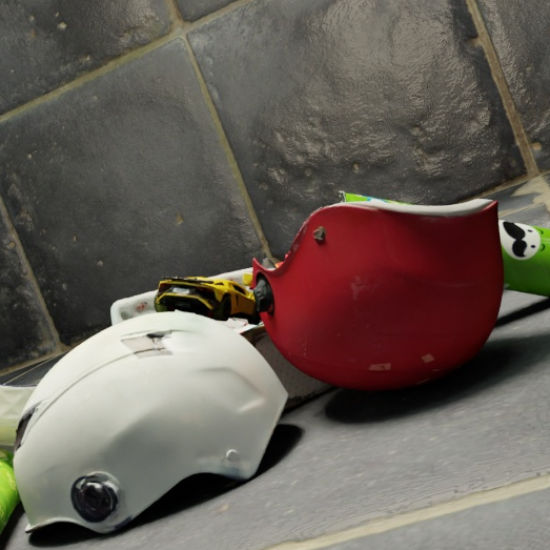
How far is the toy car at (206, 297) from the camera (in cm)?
91.9
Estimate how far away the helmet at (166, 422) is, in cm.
84.5
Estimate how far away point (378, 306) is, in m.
0.772
